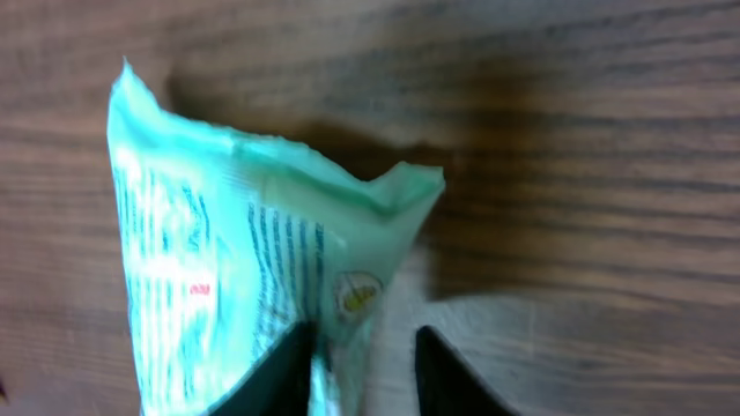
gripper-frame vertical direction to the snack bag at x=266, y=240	up
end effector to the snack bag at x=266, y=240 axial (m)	0.009
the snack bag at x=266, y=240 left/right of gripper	left
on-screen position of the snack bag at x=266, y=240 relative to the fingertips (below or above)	above
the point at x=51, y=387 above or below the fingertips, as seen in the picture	below
